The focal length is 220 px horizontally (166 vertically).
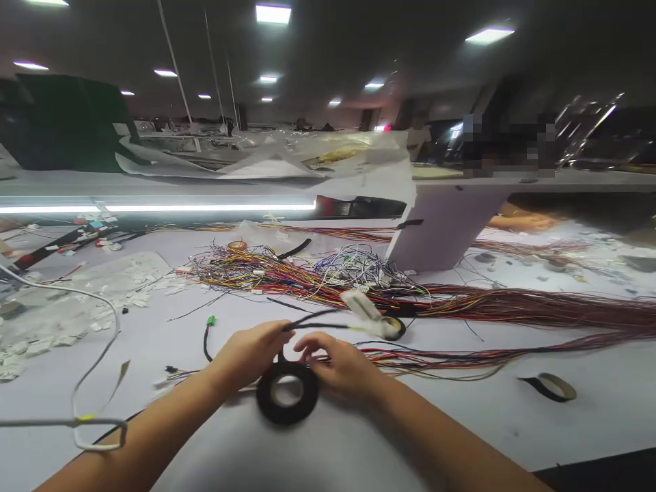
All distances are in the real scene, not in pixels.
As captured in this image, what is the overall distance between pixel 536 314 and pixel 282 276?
58.7 centimetres

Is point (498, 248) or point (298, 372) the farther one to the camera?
point (498, 248)

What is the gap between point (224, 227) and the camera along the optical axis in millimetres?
802

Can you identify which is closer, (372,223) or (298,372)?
(298,372)

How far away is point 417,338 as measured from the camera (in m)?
0.448

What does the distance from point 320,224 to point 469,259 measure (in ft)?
1.711

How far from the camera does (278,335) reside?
10.98 inches

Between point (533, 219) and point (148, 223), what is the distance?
1544 mm

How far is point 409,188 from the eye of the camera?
0.961ft

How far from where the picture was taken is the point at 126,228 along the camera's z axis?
0.718 metres

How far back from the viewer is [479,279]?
0.665 metres

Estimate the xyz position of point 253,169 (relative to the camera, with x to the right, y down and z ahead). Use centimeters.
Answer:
(-7.6, -10.4, 21.1)

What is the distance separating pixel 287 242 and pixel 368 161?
42.8 centimetres

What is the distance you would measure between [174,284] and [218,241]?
252mm

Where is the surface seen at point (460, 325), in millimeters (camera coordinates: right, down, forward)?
(273, 220, 495)

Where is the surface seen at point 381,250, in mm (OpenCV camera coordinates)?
(148, 15, 640)

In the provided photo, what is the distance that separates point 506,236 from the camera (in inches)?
38.33

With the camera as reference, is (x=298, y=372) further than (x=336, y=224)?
No

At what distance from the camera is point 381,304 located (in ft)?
1.666

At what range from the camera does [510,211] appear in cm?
123.4

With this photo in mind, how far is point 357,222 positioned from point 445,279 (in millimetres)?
400
